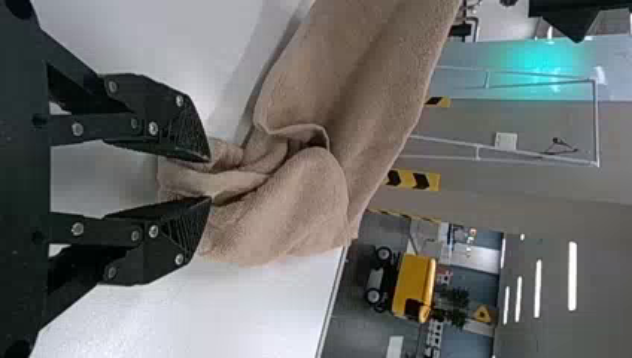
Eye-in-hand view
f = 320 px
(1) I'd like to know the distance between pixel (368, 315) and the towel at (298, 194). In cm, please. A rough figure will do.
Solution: approx. 442 cm
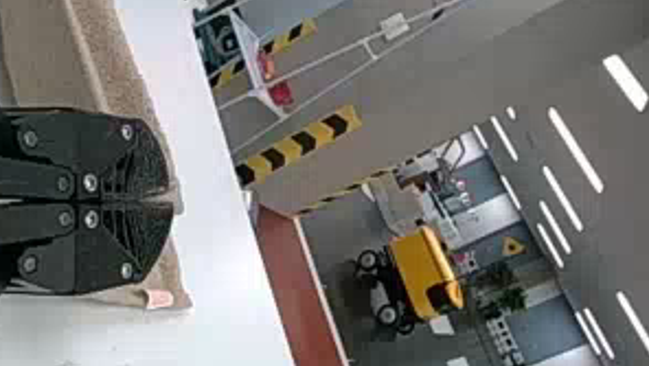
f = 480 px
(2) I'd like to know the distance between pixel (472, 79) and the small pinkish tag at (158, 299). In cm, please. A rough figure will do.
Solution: approx. 234 cm
